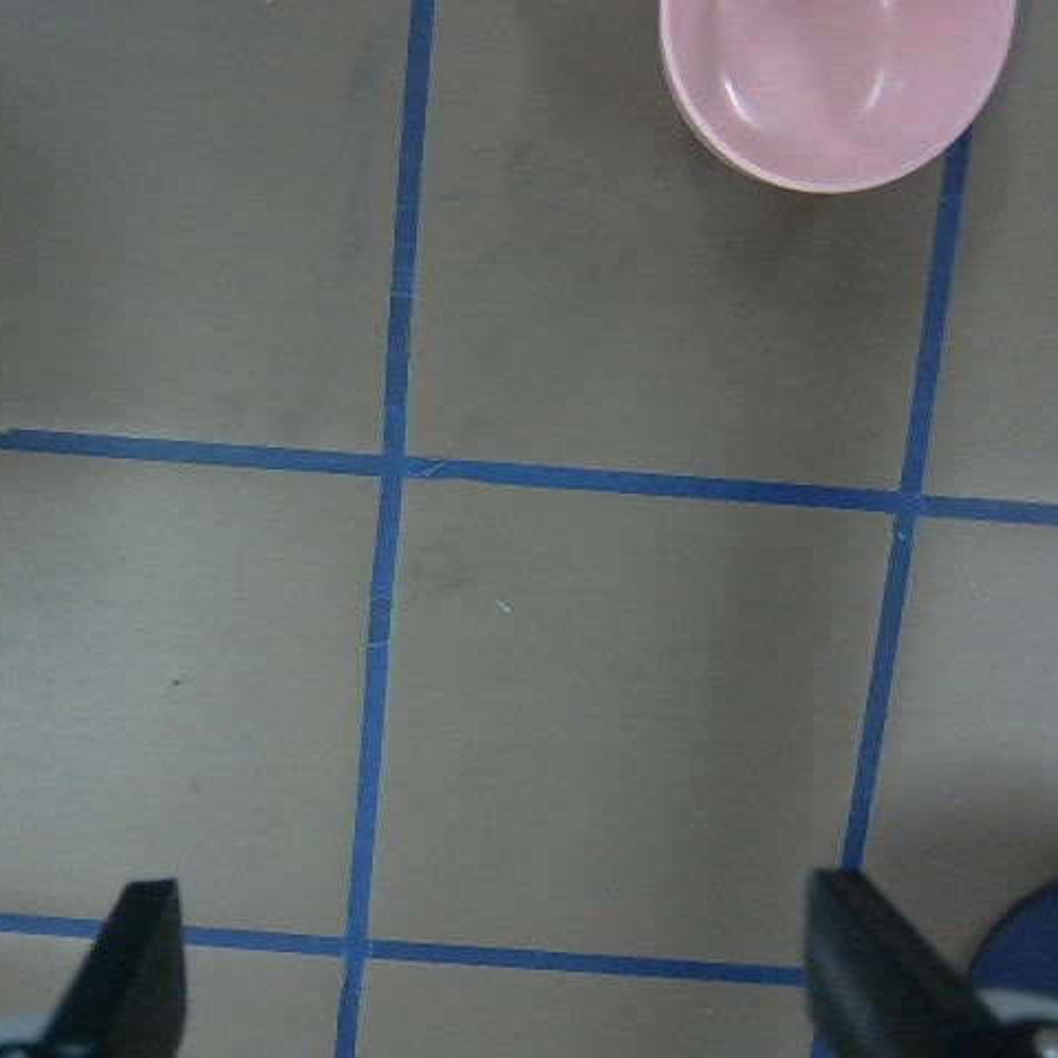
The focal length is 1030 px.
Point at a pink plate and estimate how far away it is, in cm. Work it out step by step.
Pixel: (816, 93)
Opposite edges: (675, 95), (988, 95)
Apparent size = 988 − 675 = 313 px
Physical size ≈ 12.0 cm
Depth = focal length × physical size / apparent size = 1030 × 12.0 / 313 = 39.5 cm
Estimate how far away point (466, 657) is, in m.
0.480
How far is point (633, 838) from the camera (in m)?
0.494
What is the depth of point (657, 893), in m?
0.499
